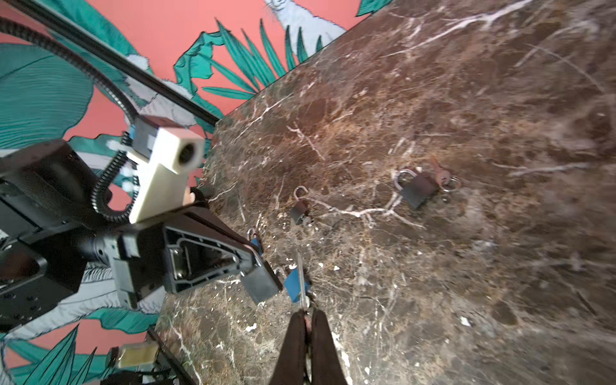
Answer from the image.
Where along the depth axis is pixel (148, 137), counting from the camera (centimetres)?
17.6
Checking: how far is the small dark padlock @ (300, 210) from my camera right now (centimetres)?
37.1
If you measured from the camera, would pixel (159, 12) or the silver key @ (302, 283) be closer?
silver key @ (302, 283)
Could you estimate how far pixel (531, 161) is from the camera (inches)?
7.9
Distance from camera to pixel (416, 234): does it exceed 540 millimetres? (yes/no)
No
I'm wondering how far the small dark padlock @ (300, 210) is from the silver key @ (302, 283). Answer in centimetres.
11.0
